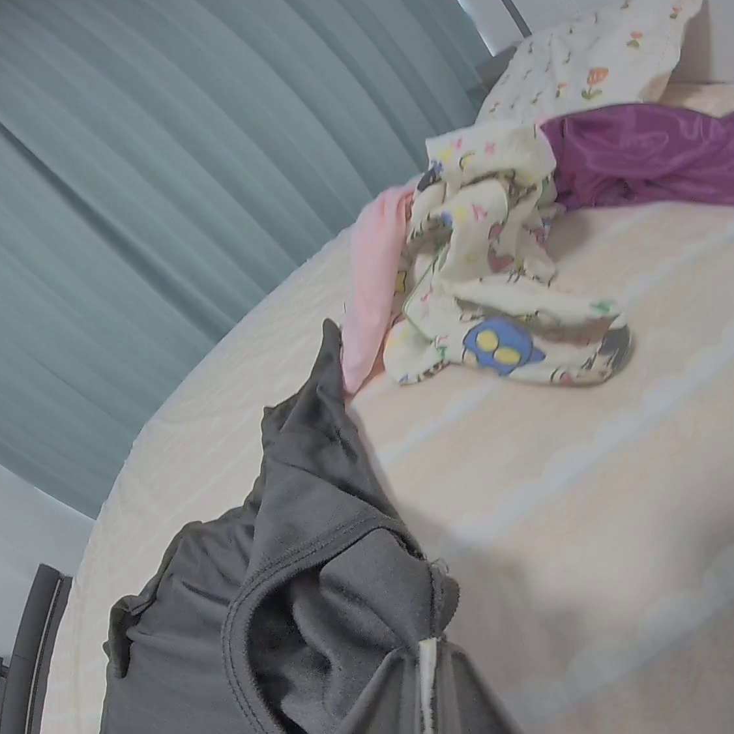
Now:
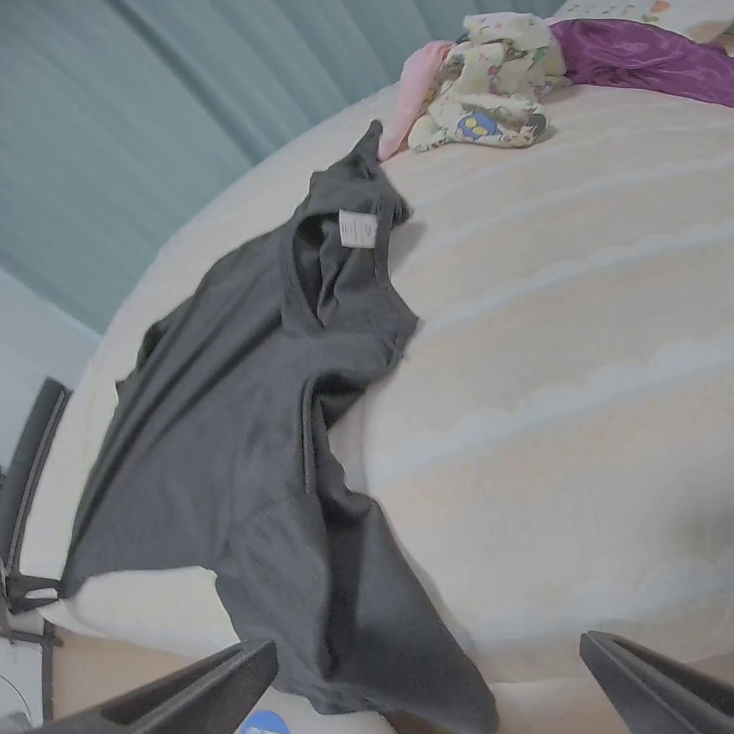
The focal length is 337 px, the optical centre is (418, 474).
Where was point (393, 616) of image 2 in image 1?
out of view
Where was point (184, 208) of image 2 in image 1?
[155, 388]
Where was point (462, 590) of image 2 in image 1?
out of view
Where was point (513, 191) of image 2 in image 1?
[643, 548]
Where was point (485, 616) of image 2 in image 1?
out of view
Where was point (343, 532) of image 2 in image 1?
out of view
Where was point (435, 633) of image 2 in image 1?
out of view
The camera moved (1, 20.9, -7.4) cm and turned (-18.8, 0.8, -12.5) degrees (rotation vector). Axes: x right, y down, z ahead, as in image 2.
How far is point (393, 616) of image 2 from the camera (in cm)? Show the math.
In image 1: out of view, so can't triangulate
Estimated depth ≈ 12.1 cm
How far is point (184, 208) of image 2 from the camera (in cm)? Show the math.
In image 1: (155, 388)
Lens distortion: too large to triangulate
Estimated depth ≈ 120.4 cm
